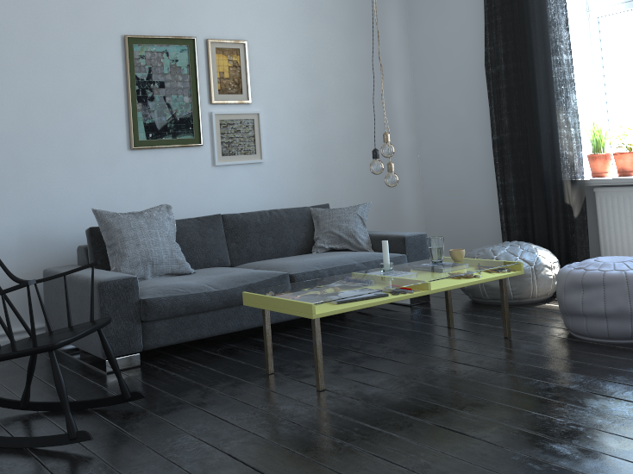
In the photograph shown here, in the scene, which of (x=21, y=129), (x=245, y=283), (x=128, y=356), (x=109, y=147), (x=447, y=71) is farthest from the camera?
(x=447, y=71)

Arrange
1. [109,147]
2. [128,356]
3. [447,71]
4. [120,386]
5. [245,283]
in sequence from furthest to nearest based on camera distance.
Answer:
[447,71] > [109,147] > [245,283] > [128,356] > [120,386]

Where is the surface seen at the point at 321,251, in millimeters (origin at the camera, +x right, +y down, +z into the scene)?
(34, 97, 5565)

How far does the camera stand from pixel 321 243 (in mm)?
5566

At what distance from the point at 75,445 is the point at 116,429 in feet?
0.62

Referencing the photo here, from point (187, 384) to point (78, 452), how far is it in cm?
85

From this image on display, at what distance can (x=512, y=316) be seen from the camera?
4.74 metres

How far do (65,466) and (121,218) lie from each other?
2113mm

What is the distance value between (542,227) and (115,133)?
3.20m

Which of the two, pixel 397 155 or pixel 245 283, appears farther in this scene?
pixel 397 155

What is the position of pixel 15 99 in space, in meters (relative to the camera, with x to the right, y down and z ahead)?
(-1.95, -0.88, 4.84)

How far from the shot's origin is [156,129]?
540 cm

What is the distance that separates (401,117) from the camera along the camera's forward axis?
676cm

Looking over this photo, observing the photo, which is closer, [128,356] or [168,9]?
[128,356]

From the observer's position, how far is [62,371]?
4237 mm

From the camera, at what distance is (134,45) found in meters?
5.28

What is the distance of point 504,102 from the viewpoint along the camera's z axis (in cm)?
580

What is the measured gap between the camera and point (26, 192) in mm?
4909

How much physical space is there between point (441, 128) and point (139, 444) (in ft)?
14.4

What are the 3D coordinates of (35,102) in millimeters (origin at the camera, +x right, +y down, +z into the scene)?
(-1843, -875, 4909)

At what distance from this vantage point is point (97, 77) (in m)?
5.14

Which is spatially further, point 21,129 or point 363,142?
point 363,142

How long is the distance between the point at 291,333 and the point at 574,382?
1.88 metres
